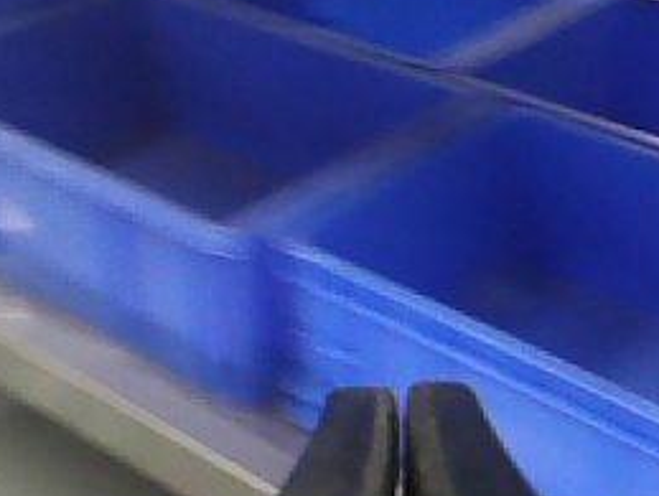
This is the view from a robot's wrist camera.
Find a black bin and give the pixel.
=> I can't tell, because I don't see any black bin.
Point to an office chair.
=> I don't see an office chair.
